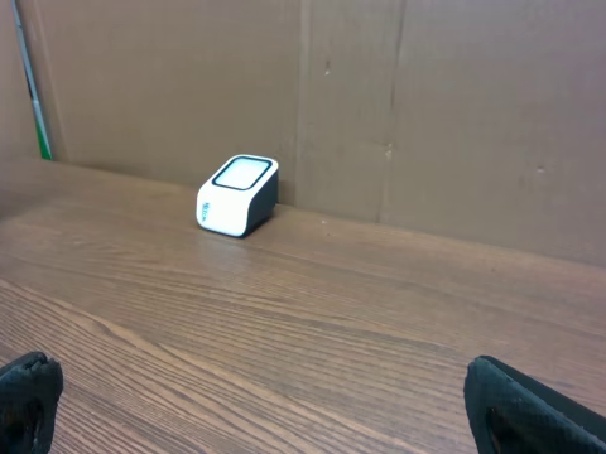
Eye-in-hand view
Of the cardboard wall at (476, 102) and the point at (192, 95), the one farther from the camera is the point at (192, 95).
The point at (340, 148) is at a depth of 25.4 in.
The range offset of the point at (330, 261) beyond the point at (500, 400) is 17.8 in.
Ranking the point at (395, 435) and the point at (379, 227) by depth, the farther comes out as the point at (379, 227).
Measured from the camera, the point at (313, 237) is 23.7 in away.
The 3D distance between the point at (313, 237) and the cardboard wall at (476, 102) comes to 11.0 in.
